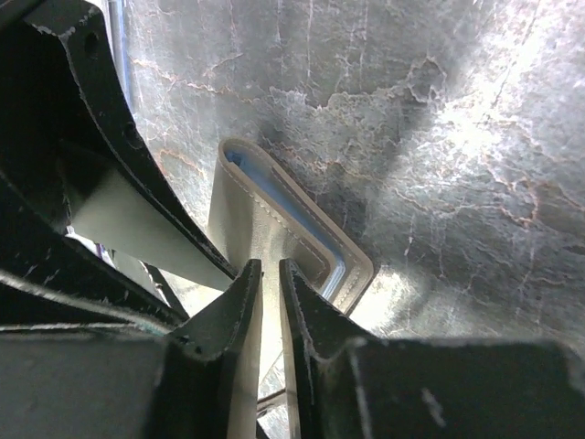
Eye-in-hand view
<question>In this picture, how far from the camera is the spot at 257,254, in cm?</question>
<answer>About 16.5 centimetres.</answer>
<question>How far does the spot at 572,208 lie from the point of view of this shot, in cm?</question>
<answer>About 8.4 centimetres.</answer>
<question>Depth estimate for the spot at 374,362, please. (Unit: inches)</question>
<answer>About 1.3 inches.</answer>
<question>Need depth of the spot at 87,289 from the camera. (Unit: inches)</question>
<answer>About 4.4 inches.</answer>
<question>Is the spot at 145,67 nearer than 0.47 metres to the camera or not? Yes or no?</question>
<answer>Yes.</answer>
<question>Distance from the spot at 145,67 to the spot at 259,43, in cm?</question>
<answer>About 11.8 centimetres.</answer>
